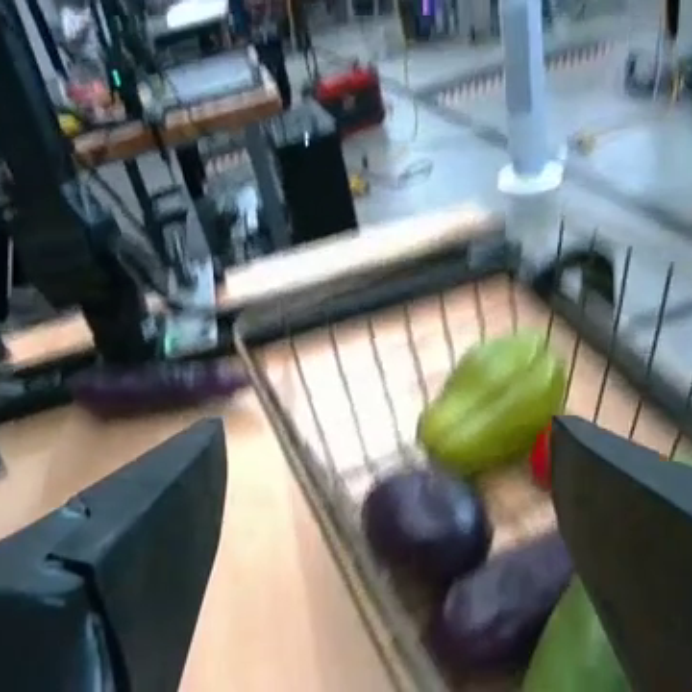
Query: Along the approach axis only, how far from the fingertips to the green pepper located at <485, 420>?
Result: 24.2 centimeters
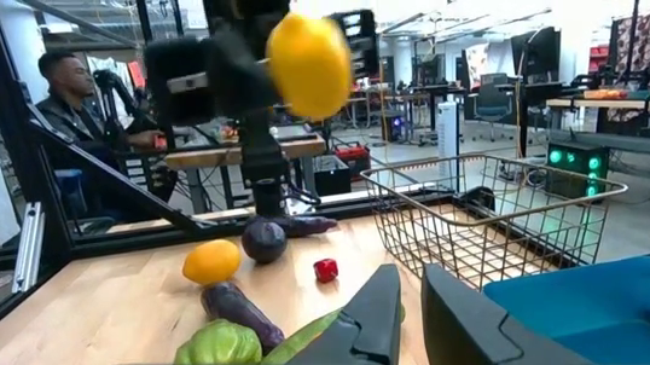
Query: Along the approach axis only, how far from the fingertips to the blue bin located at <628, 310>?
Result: 23.3 centimeters
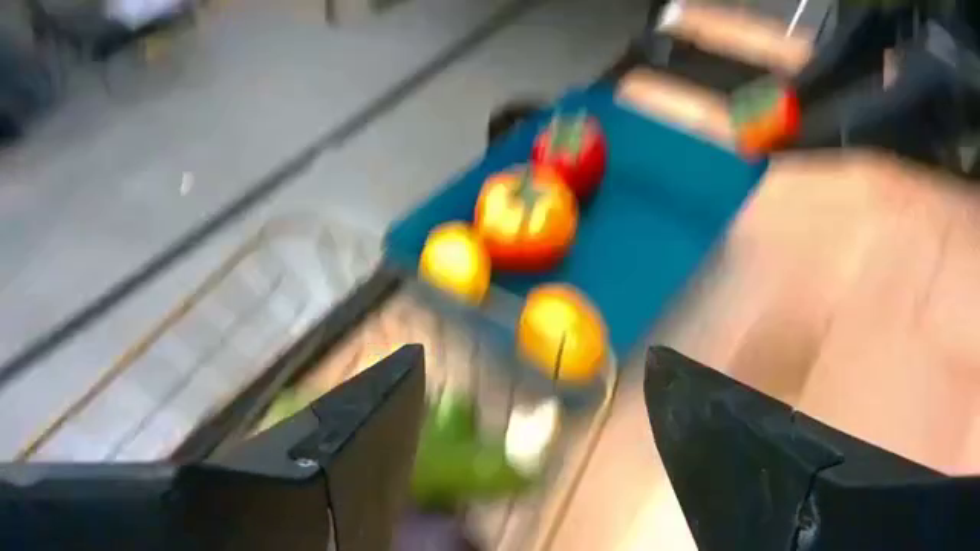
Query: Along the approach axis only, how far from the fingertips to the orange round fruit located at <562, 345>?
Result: 18.0 centimeters
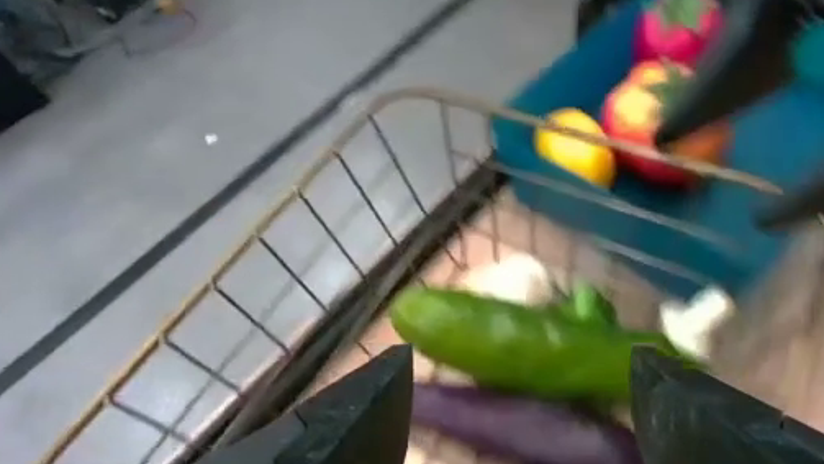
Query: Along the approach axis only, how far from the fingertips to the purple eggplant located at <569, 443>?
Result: 10.7 centimeters
